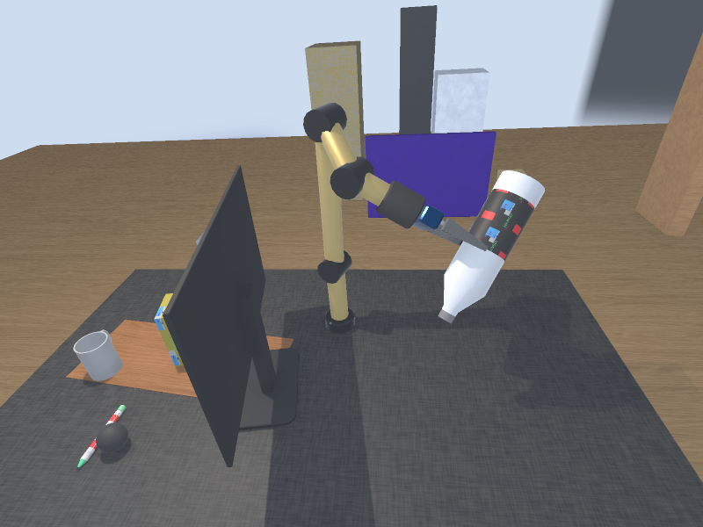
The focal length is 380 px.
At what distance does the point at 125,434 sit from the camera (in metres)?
0.785

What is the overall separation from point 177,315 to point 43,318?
2278 millimetres

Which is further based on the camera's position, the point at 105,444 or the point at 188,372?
the point at 105,444

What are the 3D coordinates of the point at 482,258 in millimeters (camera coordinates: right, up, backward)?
(246, 9, -720)

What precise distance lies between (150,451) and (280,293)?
1.785 ft

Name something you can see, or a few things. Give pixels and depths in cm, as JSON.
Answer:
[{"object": "marker", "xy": [93, 444], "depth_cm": 79.2}, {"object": "bottle", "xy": [495, 234], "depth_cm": 71.8}, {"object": "mug", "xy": [100, 357], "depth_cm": 92.1}]

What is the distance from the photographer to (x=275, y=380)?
35.67 inches

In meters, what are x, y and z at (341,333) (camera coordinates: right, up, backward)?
(-0.027, -0.188, -1.038)

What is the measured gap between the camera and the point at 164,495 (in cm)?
71.1

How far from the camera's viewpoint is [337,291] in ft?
3.220

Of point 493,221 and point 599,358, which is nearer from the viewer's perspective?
point 493,221

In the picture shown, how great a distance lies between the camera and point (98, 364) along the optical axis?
3.032ft

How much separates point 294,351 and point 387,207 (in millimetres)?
470

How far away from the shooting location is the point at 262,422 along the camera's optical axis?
81.4cm

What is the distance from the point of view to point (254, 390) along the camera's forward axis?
88.6cm

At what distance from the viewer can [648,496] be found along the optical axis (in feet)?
2.176

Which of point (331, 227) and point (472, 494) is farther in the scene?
point (331, 227)

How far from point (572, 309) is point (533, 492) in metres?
0.561
